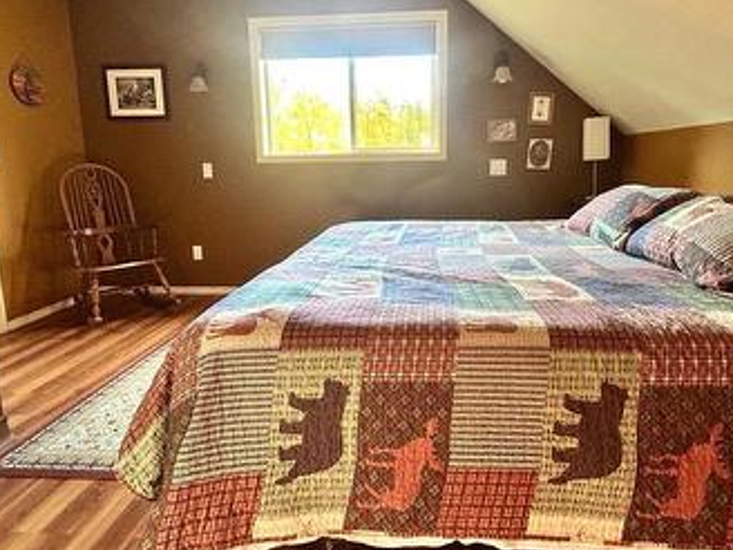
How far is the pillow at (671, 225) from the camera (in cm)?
168.5
